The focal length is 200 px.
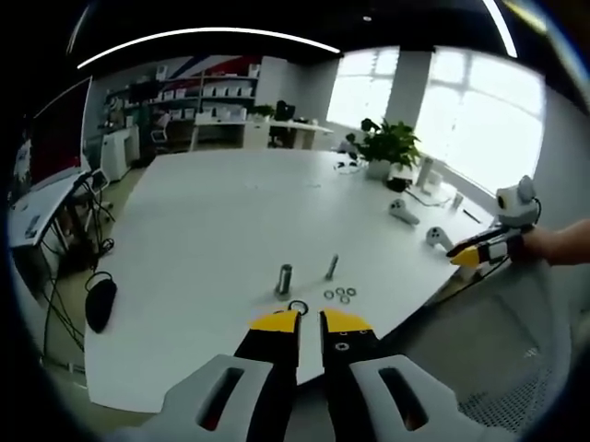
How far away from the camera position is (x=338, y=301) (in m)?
0.33

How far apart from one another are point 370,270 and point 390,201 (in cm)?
49.7

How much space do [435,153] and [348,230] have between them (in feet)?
8.14

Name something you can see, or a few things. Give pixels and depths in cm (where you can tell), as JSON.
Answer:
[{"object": "black mouse", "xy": [100, 302]}, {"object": "thick stud", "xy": [284, 279], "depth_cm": 29.4}, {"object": "large washer", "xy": [297, 307]}]

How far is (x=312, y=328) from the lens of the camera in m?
0.28

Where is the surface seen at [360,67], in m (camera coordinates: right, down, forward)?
(1.077, -3.206, 2.920)

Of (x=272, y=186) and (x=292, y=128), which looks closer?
(x=272, y=186)

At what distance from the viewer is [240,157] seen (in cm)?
93.9

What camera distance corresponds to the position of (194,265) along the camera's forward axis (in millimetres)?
331

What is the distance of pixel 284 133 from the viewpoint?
3.93 metres

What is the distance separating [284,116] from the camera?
342.4cm

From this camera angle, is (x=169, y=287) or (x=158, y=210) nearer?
(x=169, y=287)

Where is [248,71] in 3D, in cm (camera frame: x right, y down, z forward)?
(-165.1, -424.5, 398.0)

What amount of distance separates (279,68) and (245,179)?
5547 mm

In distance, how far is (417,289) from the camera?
38.2cm

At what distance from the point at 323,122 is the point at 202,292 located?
4.73m

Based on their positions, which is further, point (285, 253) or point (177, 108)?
point (177, 108)

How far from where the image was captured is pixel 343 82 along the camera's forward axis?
134.40 inches
